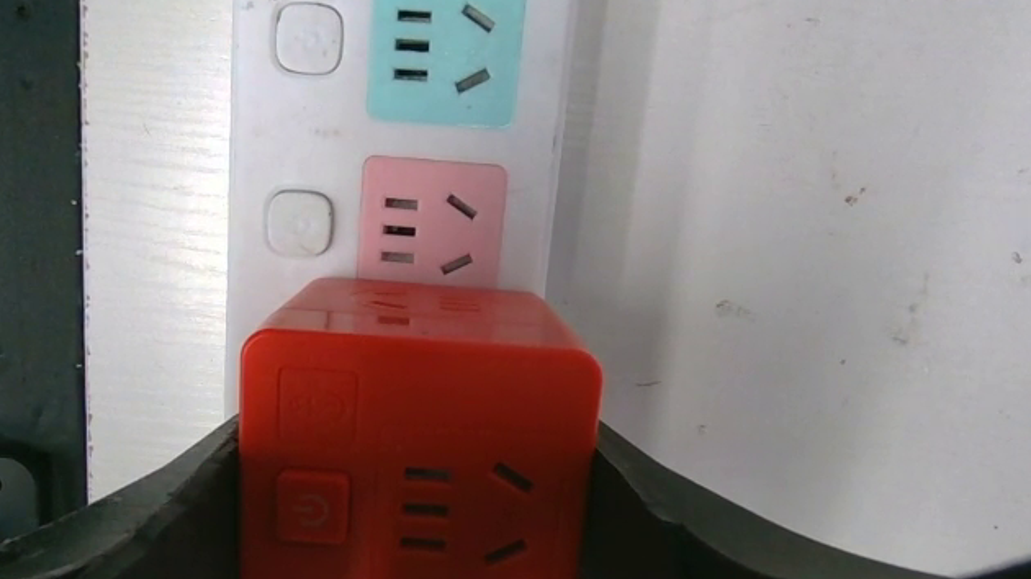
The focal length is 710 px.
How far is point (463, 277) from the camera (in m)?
0.170
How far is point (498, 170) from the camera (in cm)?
16.4
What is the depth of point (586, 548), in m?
0.122
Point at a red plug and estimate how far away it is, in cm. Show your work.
Position in the image: (421, 388)
Edge pixels: (241, 460), (587, 482)
Apparent size = √((587 − 241)² + (482 − 460)²) = 347 px
True size ≈ 5.6 cm
Depth = focal length × true size ÷ apparent size = 710 × 5.6 ÷ 347 = 11.5 cm
